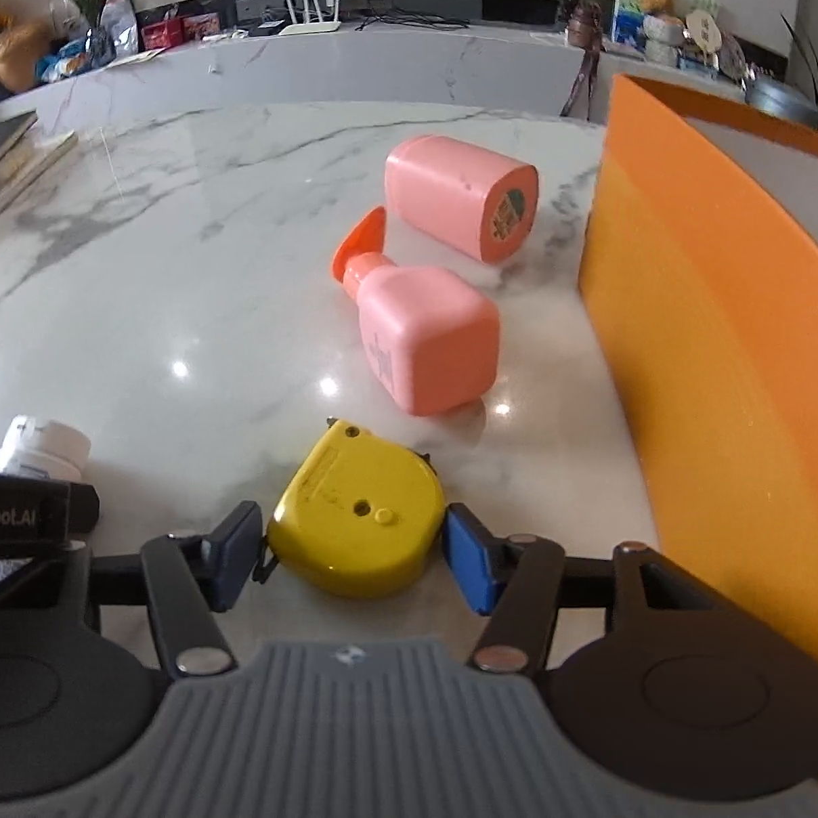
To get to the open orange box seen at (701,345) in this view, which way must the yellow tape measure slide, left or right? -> right
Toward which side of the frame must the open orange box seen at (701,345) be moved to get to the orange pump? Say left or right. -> left
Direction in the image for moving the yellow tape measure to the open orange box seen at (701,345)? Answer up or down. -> up
